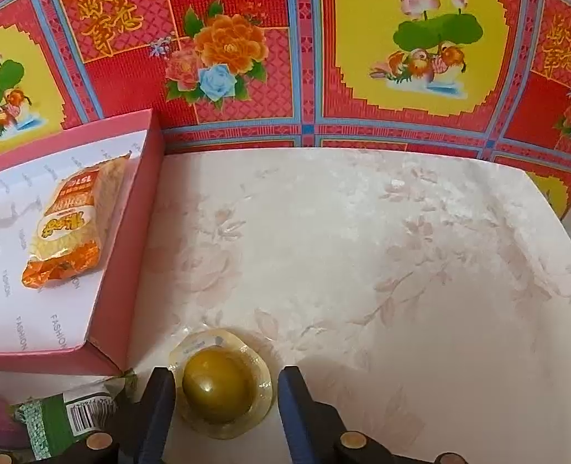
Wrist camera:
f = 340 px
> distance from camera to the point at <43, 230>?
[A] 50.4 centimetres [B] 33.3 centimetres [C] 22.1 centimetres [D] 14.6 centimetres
[D]
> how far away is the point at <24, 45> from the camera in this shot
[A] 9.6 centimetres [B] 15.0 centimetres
[B]
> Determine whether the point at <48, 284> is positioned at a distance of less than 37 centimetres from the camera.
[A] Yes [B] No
[A]
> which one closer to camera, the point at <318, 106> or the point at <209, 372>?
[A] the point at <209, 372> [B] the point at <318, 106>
[A]
